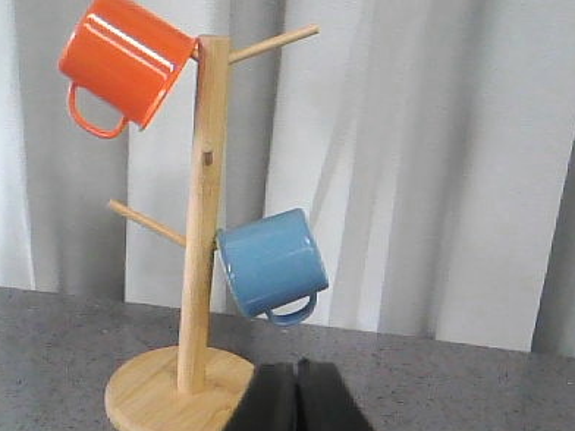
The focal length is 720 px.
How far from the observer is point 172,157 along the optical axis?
668 mm

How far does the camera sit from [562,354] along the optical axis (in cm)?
72.8

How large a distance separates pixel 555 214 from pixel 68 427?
0.453 meters

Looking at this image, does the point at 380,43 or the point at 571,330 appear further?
the point at 571,330

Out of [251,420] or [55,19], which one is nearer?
[251,420]

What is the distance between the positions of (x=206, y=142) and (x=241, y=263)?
0.088 meters

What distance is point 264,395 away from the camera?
9.9cm

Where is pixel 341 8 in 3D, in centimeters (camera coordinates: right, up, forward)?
(4.4, 16.9, 59.6)

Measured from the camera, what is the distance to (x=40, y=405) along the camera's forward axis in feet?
1.839

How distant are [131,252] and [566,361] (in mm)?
445

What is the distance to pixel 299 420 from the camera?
0.094 m

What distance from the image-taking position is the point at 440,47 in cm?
63.7

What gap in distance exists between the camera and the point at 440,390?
2.083 feet

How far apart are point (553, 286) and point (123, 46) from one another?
0.480m

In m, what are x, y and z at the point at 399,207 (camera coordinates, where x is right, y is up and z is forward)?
(0.106, 0.008, 0.680)

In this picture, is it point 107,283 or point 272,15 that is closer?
point 272,15

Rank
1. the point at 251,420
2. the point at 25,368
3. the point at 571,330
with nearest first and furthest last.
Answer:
the point at 251,420 < the point at 25,368 < the point at 571,330

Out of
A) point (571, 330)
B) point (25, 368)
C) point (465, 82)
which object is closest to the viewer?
point (25, 368)

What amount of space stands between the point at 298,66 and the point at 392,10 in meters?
0.090

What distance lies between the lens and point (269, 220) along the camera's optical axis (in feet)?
1.763

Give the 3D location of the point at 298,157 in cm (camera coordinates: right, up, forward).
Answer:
(1.0, 5.3, 65.8)

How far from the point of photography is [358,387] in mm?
627
